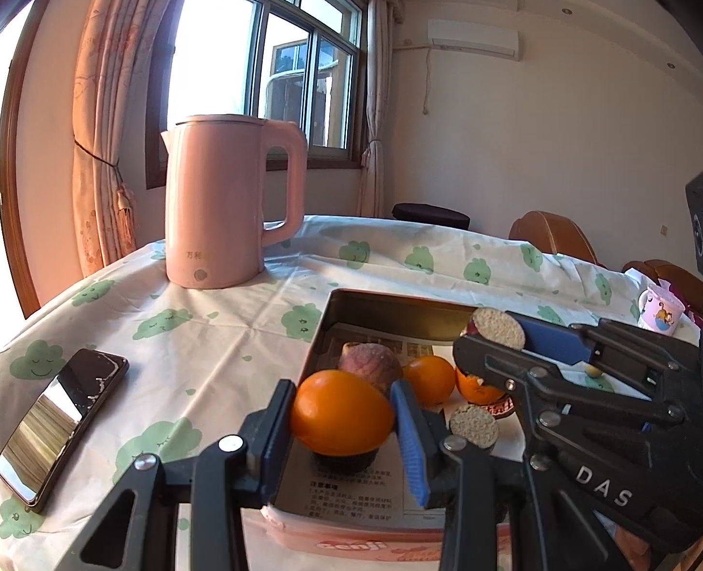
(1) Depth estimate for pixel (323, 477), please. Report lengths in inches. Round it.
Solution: About 5 inches
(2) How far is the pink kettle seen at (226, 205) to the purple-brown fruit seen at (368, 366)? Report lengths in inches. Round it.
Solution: About 10 inches
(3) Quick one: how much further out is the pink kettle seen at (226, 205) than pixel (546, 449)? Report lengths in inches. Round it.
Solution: About 10 inches
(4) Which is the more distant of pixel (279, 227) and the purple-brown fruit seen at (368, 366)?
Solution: Pixel (279, 227)
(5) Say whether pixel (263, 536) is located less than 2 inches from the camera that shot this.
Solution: No
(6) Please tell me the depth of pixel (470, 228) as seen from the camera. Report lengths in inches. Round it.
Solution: About 95 inches
